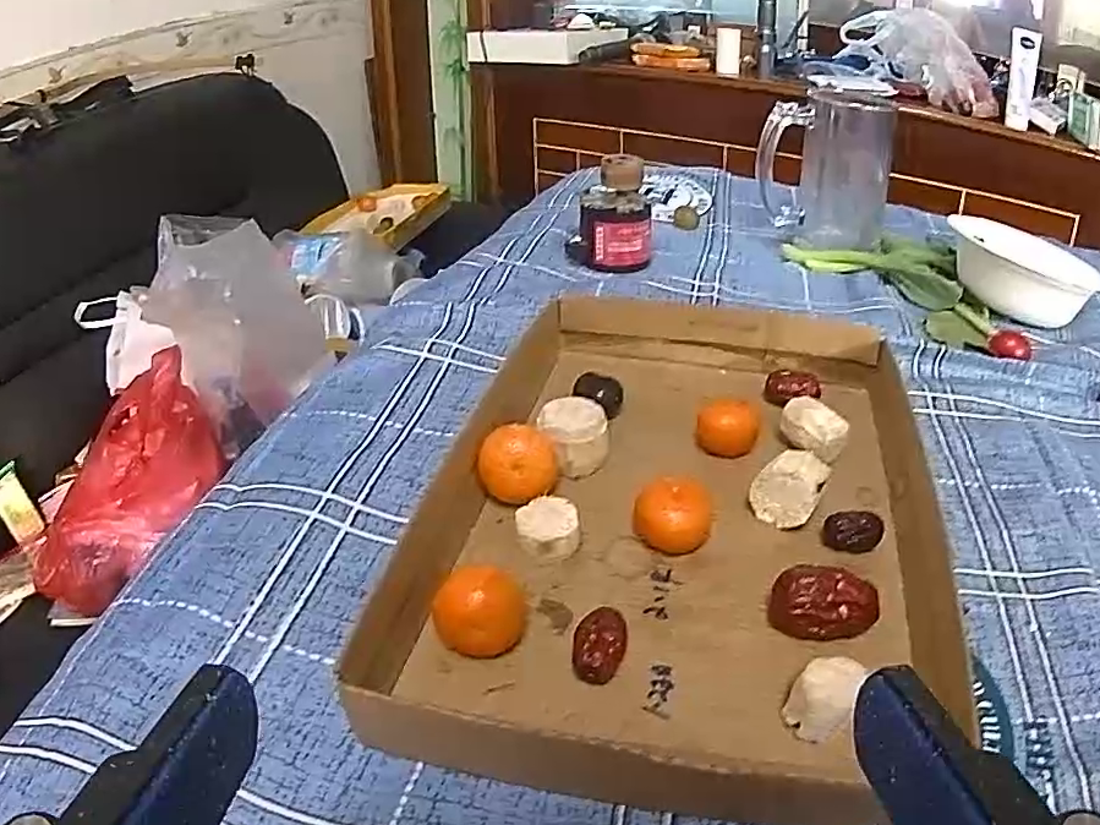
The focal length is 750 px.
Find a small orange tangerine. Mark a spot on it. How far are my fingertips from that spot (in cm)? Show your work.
Where the fingertips would meet: pixel (556, 650), depth: about 13.1 cm
Small orange tangerine: pixel (515, 455), depth: about 33.2 cm
Forward = object depth - fingertip depth = 33.2 - 13.1 = 20.1 cm
Right of the fingertips: about -1.8 cm
Down from the fingertips: about -3.4 cm
Straight-line distance = sqrt(forward^2 + right^2 + down^2) = sqrt(20.1^2 + (-1.8)^2 + (-3.4)^2) = 20.5 cm
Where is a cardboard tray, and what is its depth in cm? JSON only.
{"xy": [685, 660], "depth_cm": 27.0}
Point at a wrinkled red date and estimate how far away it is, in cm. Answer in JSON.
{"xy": [815, 600], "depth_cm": 26.7}
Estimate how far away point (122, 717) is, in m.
0.225
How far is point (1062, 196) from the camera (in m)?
0.927
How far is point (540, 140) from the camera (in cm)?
133.5
